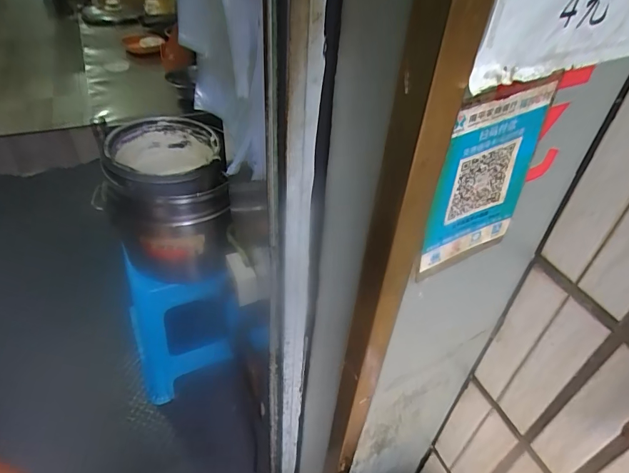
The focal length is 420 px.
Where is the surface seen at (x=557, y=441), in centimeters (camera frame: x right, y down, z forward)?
(29.9, 25.2, 51.9)

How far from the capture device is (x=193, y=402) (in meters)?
1.293

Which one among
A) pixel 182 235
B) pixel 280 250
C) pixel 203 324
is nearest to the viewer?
pixel 280 250

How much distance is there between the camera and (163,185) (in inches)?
36.45

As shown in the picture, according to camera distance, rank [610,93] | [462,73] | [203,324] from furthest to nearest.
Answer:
[203,324] → [610,93] → [462,73]

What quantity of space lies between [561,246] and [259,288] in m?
0.579

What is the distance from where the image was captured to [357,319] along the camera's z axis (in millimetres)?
407

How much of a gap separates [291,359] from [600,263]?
14.99 inches

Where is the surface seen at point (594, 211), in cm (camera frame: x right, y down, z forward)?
(27.3, -2.5, 41.1)

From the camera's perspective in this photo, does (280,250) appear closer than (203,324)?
Yes

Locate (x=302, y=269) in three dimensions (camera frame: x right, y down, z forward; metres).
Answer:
(-0.014, 0.037, 0.475)

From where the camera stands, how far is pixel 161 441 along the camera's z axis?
4.270 ft

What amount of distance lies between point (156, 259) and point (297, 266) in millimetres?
698

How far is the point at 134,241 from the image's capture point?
103.9 cm

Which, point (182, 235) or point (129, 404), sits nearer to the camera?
point (182, 235)

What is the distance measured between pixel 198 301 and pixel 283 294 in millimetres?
698

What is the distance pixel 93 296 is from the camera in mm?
2030

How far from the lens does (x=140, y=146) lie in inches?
42.70

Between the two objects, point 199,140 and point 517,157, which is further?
point 199,140

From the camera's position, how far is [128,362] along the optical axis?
1.374m

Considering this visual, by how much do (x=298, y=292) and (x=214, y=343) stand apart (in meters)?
0.829

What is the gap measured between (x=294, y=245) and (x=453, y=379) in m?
0.345

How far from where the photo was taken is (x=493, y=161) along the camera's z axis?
0.313 meters
